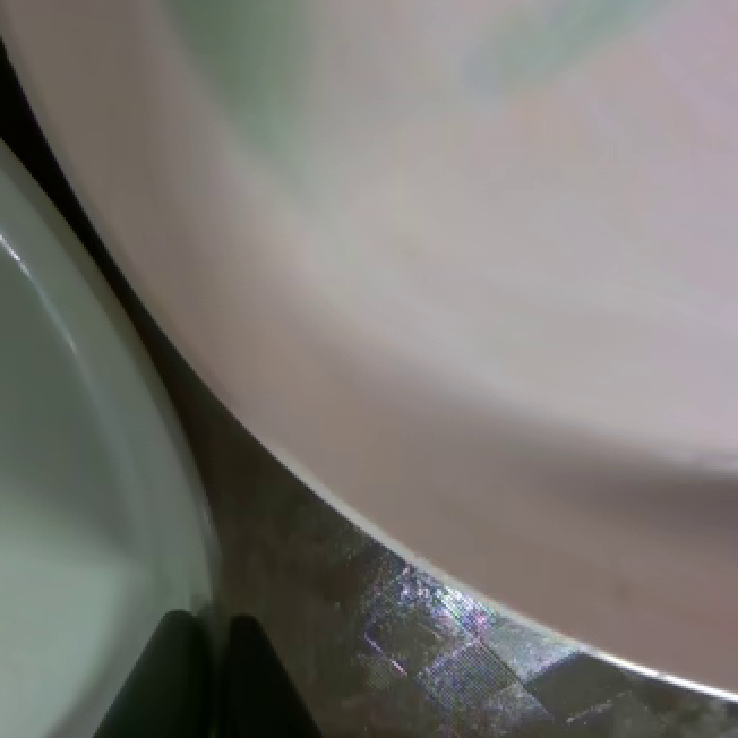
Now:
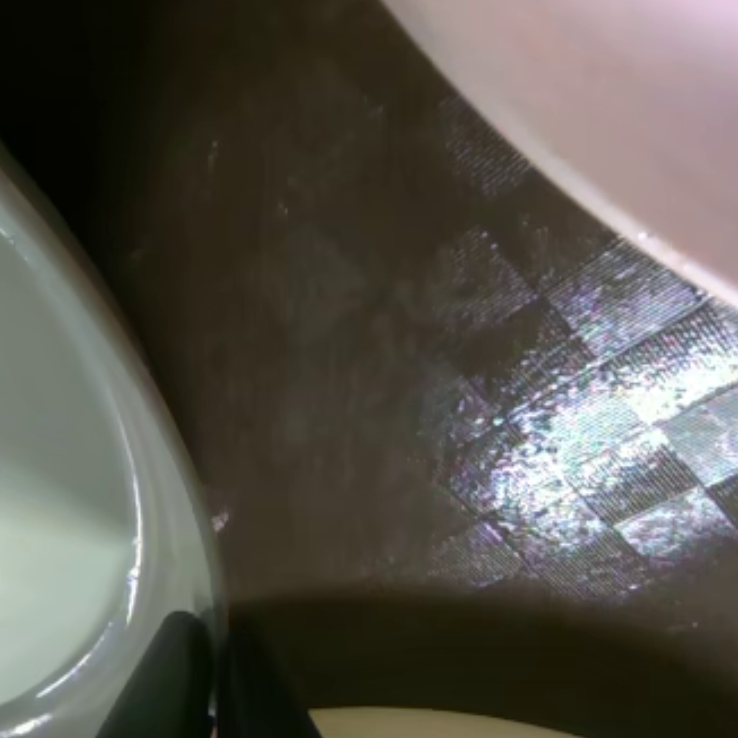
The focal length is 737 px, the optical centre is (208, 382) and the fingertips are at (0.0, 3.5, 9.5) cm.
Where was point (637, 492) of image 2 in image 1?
[471, 688]
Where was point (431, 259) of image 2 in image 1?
[289, 516]
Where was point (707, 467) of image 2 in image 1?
[522, 668]
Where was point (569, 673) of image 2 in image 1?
out of view
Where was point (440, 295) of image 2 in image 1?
[300, 539]
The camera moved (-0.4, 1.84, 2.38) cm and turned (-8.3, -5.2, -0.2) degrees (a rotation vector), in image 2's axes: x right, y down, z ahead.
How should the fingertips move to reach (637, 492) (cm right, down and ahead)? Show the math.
Match in image 1: (471, 688)
Lens distortion: small
With the camera's turn undone = (471, 688) rotated by (8.3, 5.2, 0.2) degrees = (533, 579)
Shift in x = 533 − 637 = -104 px
Pixels from centre = 533 − 208 = 325 px
Depth = (focal length × move right − pixels from centre × move ahead) / shift = (737 × (-0.4) − 325 × 2.38) / (-104) = (-294.8 − 773.5) / (-104) = -1068.3 / (-104) = 10.3 cm
Right of the camera = (x − centre x) × depth / focal length = (637 − 208) × 10.3 / 737 = 6.0 cm
Down from the camera = (y − centre y) × depth / focal length = (492 − 382) × 10.3 / 737 = 1.5 cm
Offset = (right, down, depth) − fingertips = (6.0, 1.5, 10.3) − (0.0, 3.5, 9.5) = (6.0, -2.0, 0.8) cm
Is that point where the fingertips would close? no
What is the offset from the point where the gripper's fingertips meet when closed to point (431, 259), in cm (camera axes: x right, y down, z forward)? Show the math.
Match in image 1: (289, 516)
Lens distortion: small
With the camera's turn undone = (289, 516) rotated by (8.3, 5.2, 0.2) degrees = (356, 409)
Shift in y = 409 − 259 = 150 px
Pixels from centre = 409 − 382 = 27 px
Depth = (focal length × move down − pixels from centre × move ahead) / shift = (737 × 1.84 − 27 × 2.38) / 150 = (1356.08 − 64.26) / 150 = 1291.82 / 150 = 8.6 cm
Right of the camera = (x − centre x) × depth / focal length = (431 − 208) × 8.6 / 737 = 2.6 cm
Down from the camera = (y − centre y) × depth / focal length = (259 − 382) × 8.6 / 737 = -1.4 cm
Offset = (right, down, depth) − fingertips = (2.6, -1.4, 8.6) − (0.0, 3.5, 9.5) = (2.6, -4.9, -0.9) cm
Is that point where the fingertips would close? no
